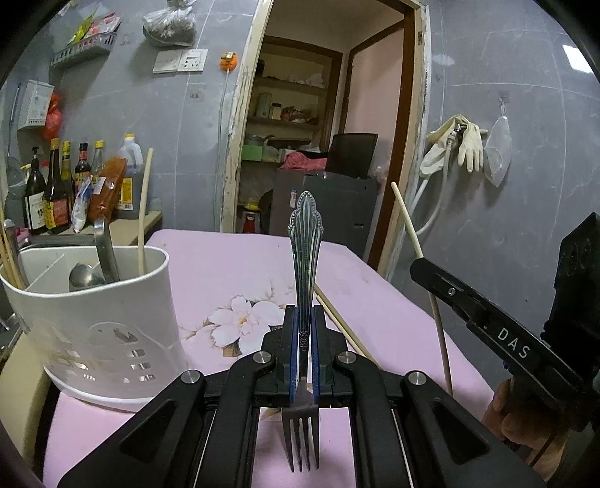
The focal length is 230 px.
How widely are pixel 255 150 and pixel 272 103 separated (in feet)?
1.688

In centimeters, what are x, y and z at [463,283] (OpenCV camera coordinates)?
(10.4, 1.9, 12.0)

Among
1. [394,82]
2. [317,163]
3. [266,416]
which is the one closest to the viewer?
[266,416]

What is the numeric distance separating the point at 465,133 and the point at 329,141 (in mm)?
1423

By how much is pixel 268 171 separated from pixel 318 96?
0.890 metres

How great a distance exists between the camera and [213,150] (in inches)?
24.78

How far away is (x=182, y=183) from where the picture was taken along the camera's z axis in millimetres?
637

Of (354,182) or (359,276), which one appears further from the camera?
(354,182)

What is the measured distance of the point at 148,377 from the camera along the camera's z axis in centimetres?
12.2

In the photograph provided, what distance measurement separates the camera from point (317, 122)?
187.6 cm

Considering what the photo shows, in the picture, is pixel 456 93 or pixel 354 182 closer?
pixel 456 93

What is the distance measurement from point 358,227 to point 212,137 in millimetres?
996

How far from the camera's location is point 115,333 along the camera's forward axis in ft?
0.323

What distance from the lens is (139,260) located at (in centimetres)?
13.7

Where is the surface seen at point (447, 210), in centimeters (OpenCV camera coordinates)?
(61.2, -17.8, 81.2)

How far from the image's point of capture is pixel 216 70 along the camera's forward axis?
51.3 centimetres

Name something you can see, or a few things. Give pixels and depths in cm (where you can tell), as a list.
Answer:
- white utensil holder (101, 323)
- pink flowered mat (239, 270): 37.8 cm
- steel fork (304, 240): 11.9 cm

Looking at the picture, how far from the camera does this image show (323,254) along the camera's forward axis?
503mm
